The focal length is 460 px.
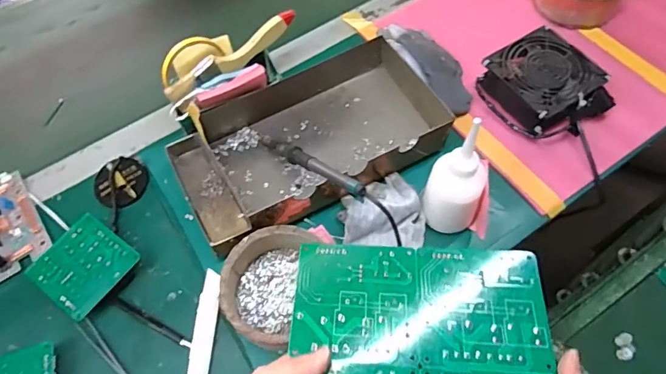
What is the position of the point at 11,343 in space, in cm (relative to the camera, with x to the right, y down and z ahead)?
(-35.9, 17.5, 50.8)

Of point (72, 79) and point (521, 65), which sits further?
point (72, 79)

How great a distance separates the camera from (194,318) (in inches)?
19.92

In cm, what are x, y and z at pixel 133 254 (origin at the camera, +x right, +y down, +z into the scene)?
(-23.2, 7.9, 53.1)

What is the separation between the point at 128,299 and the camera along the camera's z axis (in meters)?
0.525

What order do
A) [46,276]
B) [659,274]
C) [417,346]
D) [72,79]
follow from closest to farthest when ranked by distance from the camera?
[417,346], [46,276], [659,274], [72,79]

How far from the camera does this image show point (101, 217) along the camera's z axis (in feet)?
1.875

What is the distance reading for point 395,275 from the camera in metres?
0.354

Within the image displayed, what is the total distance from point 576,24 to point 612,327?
432mm

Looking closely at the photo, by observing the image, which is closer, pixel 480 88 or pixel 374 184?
pixel 374 184

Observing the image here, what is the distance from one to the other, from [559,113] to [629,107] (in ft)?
0.369

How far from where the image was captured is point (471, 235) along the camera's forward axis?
0.547m

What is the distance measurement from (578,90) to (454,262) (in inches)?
14.41

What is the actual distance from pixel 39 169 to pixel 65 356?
27.7cm

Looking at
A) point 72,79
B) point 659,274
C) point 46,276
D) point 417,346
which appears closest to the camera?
point 417,346

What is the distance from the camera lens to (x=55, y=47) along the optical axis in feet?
2.399

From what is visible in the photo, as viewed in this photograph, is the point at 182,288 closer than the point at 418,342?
No

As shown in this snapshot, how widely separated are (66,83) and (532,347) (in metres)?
0.714

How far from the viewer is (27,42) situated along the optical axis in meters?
0.738

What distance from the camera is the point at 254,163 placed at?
1.951 feet

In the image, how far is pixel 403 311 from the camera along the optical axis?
1.114 ft

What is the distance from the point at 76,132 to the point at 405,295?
573 mm

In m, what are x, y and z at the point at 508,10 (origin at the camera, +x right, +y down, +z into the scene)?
(0.274, -0.277, 0.711)
